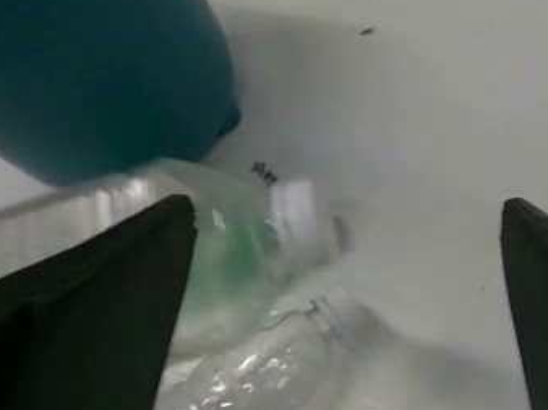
the round teal bin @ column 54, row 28 L-R distance from jaws - Left 18 cm
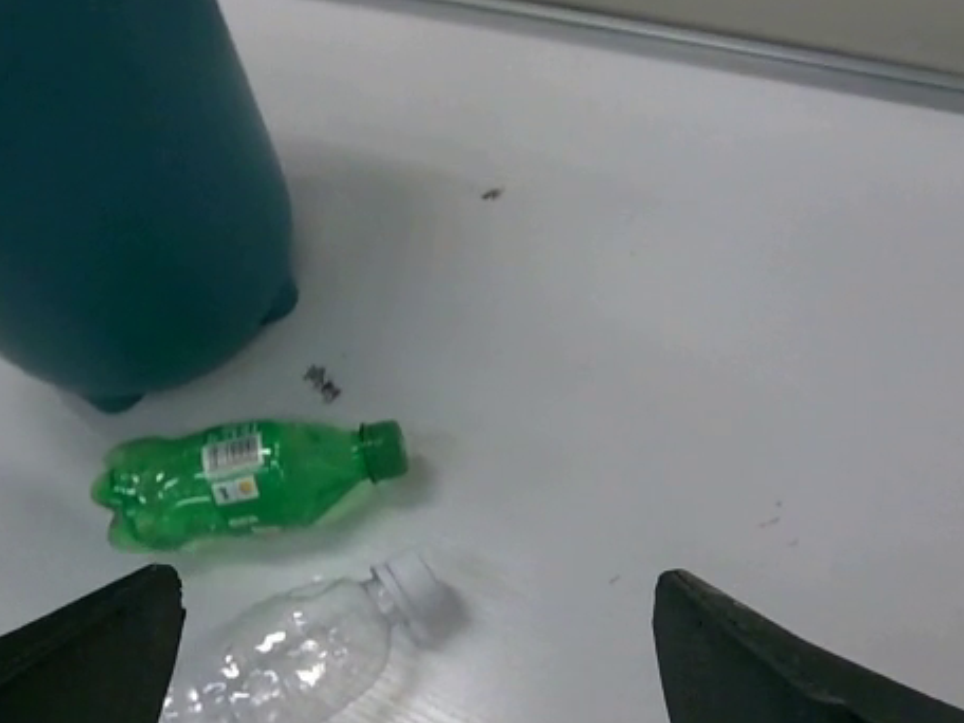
the green plastic bottle L-R distance from jaws - Left 10 cm
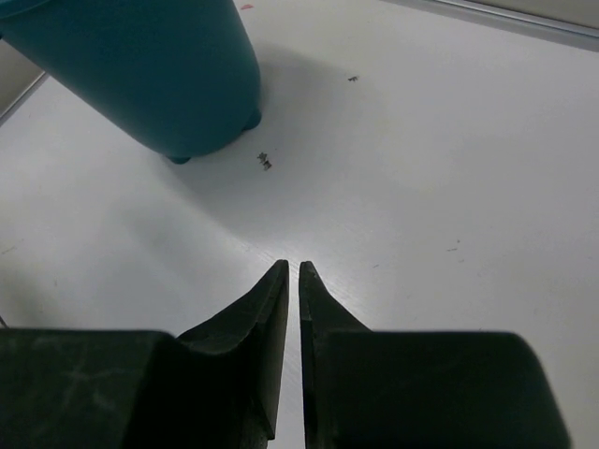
the round teal bin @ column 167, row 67 L-R distance from jaws - Left 14 cm
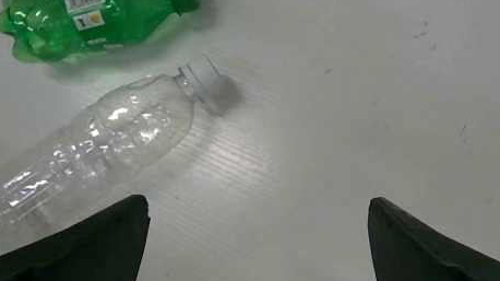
the green plastic bottle L-R distance from jaws - Left 13 cm
